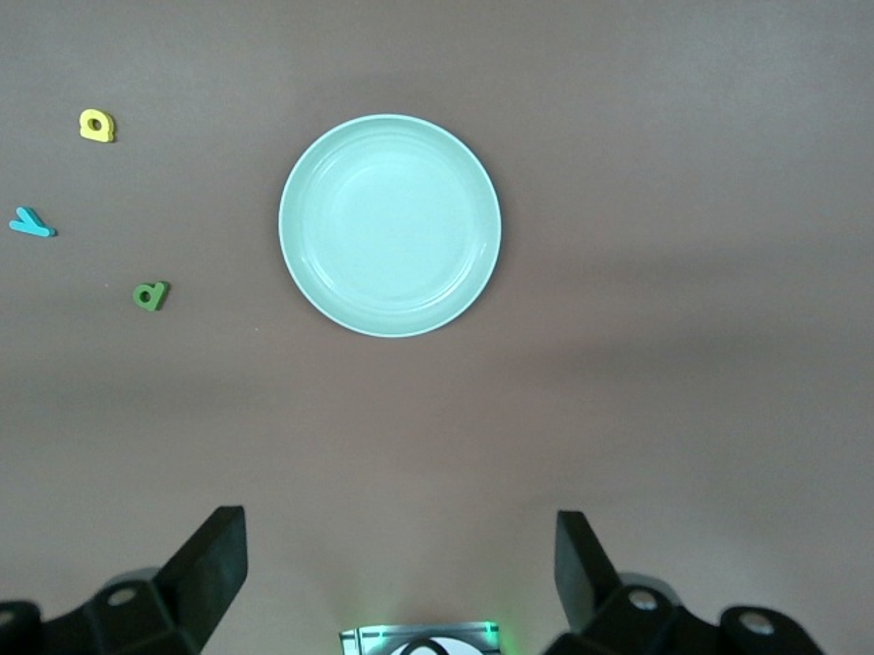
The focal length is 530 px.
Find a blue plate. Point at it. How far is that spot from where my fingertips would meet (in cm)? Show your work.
Where the fingertips would meet: at (405, 521), depth ≈ 16.4 cm
Blue plate: at (389, 212), depth ≈ 48.7 cm
Ahead = object depth − fingertip depth = 48.7 − 16.4 = 32.3 cm
Right of the fingertips ≈ -3.6 cm
Down from the fingertips ≈ -16.8 cm
Straight-line distance = √(ahead² + right² + down²) = √(32.3² + (-3.6)² + (-16.8)²) = 36.6 cm
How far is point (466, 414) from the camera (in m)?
0.560
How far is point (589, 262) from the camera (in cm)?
50.9
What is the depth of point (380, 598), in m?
0.640
